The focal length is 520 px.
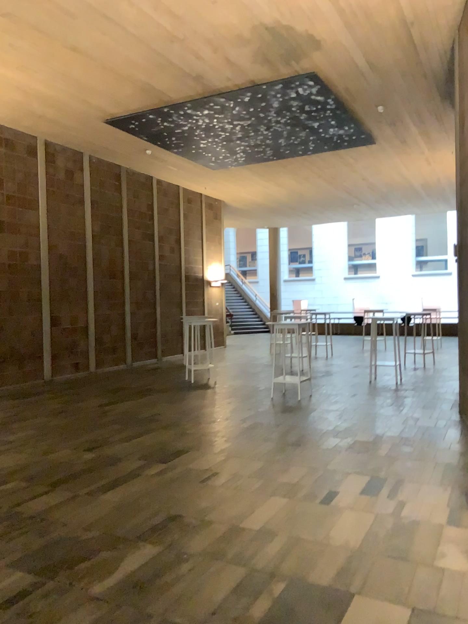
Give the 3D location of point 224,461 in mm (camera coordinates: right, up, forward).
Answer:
(-100, -1410, 4855)

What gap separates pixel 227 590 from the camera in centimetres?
273

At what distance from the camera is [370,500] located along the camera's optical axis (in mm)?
3908

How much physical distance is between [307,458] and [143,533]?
6.33ft

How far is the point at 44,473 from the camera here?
4.54m

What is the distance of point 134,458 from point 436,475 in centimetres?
272

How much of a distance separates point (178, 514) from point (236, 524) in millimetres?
451

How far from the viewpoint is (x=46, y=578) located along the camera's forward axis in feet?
9.47

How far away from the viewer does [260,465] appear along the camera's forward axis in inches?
185

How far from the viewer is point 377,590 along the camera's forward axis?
107 inches

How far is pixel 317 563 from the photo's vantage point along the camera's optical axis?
300 cm

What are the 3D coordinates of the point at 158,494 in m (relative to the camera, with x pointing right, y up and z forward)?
(-0.60, -1.46, 4.09)

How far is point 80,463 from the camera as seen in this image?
479 centimetres

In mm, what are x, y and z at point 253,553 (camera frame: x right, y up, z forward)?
(112, -1467, 3127)

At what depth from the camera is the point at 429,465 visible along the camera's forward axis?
15.0ft
